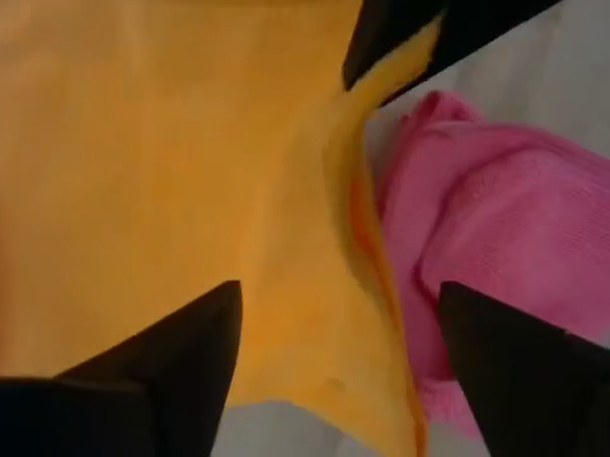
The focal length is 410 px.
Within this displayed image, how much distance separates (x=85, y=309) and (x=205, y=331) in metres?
0.118

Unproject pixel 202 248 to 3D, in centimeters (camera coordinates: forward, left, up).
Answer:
(17.6, 4.4, -0.8)

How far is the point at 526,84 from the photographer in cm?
23.6

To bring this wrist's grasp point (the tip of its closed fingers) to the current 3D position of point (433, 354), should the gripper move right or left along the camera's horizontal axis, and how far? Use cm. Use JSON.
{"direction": "right", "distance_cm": 4.2}

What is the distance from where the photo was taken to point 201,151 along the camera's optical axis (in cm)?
17.3

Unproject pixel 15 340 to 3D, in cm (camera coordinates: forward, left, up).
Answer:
(16.2, 11.4, -4.5)

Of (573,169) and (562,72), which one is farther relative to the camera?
(562,72)

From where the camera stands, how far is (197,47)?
0.560 ft

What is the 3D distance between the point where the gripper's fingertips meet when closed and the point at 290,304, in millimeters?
63

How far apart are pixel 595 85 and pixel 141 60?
0.851 feet

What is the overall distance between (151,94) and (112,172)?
36 mm

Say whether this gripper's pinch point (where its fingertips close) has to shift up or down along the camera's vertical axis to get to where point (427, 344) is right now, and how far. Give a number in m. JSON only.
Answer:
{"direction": "down", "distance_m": 0.028}

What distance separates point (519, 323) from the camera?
0.260ft

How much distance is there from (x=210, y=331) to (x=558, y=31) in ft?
0.881

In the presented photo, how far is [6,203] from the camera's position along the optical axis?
0.161 m

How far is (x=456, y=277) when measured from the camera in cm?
18.2

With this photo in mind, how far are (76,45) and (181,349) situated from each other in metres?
0.154

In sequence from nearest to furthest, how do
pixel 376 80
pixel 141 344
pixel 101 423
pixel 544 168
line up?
pixel 101 423
pixel 141 344
pixel 376 80
pixel 544 168

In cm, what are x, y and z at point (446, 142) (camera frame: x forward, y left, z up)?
(18.3, -6.3, 3.8)

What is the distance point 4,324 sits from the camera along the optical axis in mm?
161

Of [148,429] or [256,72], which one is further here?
[256,72]

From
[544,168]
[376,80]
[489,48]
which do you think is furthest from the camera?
[489,48]

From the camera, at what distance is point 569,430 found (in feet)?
0.199

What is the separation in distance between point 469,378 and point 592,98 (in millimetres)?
243

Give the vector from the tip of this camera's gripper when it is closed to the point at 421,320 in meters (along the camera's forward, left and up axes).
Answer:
(0.065, -0.038, -0.019)

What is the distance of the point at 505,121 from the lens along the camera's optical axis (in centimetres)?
23.4

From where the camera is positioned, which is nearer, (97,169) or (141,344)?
(141,344)
